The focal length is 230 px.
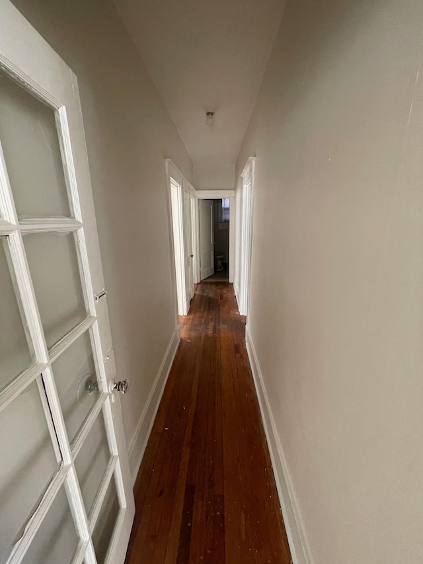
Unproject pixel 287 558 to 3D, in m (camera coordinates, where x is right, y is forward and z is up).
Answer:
(0.34, 1.04, -1.25)

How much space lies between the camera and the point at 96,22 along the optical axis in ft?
3.39

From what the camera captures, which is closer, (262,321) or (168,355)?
(262,321)

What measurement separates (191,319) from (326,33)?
126 inches

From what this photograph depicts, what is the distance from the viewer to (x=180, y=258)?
3275 millimetres

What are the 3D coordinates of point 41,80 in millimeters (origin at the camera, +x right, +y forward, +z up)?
(-448, 604, 533)

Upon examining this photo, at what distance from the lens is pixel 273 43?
147 cm

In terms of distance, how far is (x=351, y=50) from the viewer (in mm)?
630

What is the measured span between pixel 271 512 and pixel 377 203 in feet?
5.07

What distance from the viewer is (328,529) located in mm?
765

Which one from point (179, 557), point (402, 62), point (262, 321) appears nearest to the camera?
point (402, 62)

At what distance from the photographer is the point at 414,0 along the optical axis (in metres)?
0.44

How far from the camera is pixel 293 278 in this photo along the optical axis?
1.12 metres

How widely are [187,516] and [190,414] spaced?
0.65 meters

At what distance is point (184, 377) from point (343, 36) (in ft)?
7.81

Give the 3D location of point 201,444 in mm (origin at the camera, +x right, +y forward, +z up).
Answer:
(-66, 1566, -1116)

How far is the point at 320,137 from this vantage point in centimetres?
83

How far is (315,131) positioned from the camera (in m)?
0.87

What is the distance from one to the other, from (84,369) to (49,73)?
935 millimetres

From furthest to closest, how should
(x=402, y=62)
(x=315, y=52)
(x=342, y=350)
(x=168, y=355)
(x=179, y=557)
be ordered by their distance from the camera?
1. (x=168, y=355)
2. (x=179, y=557)
3. (x=315, y=52)
4. (x=342, y=350)
5. (x=402, y=62)

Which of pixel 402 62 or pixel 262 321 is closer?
pixel 402 62

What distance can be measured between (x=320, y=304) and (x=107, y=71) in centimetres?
148

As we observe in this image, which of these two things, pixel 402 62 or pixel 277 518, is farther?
pixel 277 518
